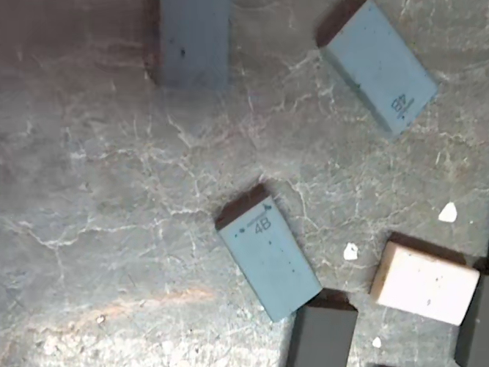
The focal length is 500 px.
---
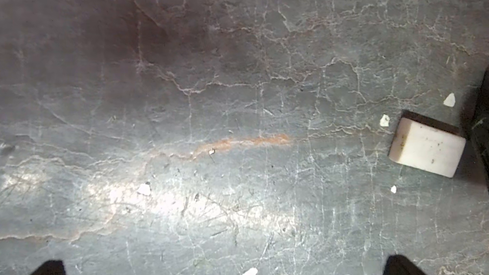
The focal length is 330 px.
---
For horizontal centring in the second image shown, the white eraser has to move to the left.
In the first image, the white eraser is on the right.
